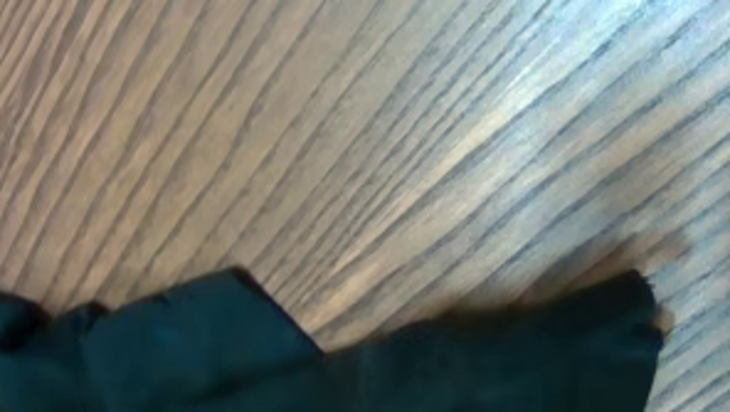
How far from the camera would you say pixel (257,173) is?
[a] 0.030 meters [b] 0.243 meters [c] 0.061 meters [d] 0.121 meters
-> b
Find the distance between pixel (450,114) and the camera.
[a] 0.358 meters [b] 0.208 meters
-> b
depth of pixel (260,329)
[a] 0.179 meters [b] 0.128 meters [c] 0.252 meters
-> c
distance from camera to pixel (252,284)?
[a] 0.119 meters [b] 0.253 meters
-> b
